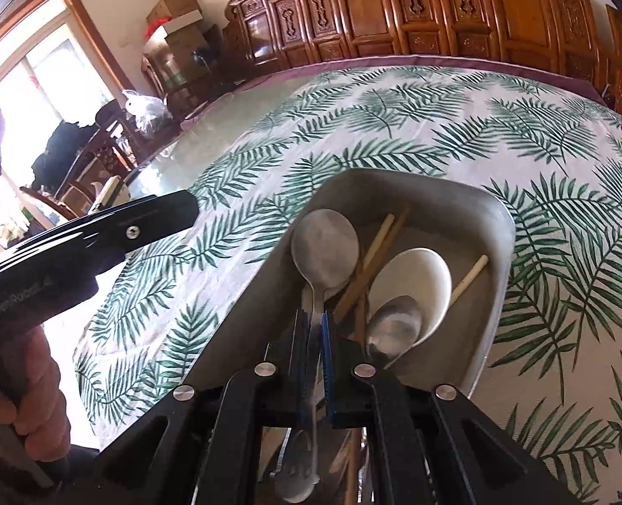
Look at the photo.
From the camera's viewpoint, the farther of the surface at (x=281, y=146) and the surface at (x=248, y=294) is the surface at (x=281, y=146).
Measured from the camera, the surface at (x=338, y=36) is 93.7 centimetres away.
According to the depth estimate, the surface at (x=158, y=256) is 29.4 centimetres from the camera.
